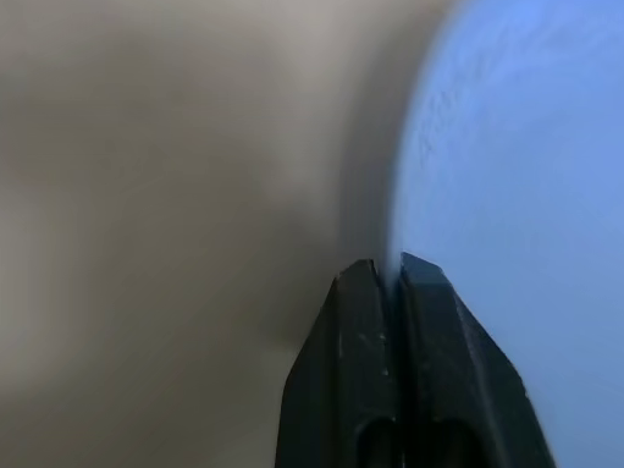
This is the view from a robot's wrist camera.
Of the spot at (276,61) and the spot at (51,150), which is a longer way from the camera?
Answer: the spot at (276,61)
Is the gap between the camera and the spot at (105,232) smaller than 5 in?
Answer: yes
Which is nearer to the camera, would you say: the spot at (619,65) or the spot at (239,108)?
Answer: the spot at (239,108)
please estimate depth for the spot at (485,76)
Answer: 4.8 in
